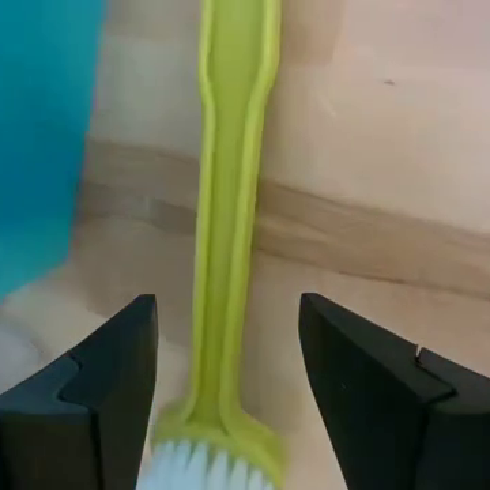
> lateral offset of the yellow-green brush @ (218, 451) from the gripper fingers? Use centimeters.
0.5 left
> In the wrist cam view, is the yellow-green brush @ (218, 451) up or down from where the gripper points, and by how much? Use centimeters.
3.3 down
